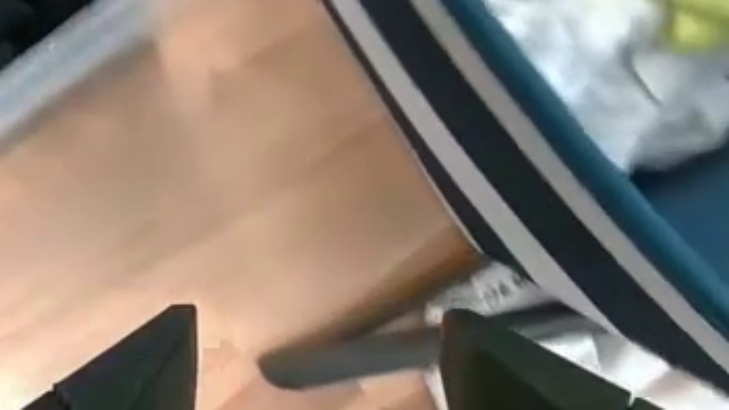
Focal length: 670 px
When the surface at [427, 73] and the surface at [380, 232] are compared by distance to the camera, the closer is the surface at [427, 73].
The distance from the surface at [212, 166] to the surface at [427, 73] is 19.6 centimetres.
The surface at [270, 259] lies at roughly 36.8 centimetres from the camera.
The distance from the camera to the surface at [212, 166] is 36.1 centimetres.
The surface at [438, 319] lies at roughly 38.1 centimetres from the camera.
Along the camera's viewing axis, the surface at [160, 160] is 35.4 centimetres out.
The range from the camera to the surface at [214, 152] is 36.1 centimetres.
